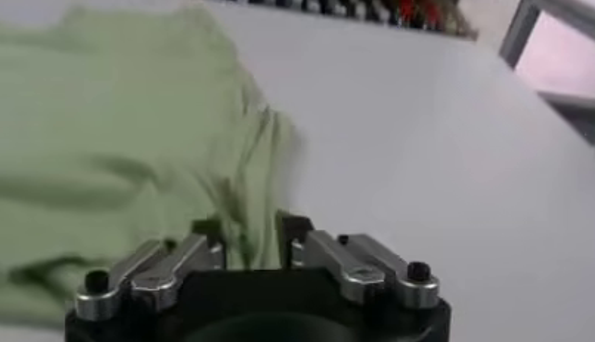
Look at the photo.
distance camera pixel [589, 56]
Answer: 2.38 meters.
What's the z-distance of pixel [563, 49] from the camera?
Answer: 2.33 meters.
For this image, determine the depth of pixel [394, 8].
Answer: 1.52 meters.
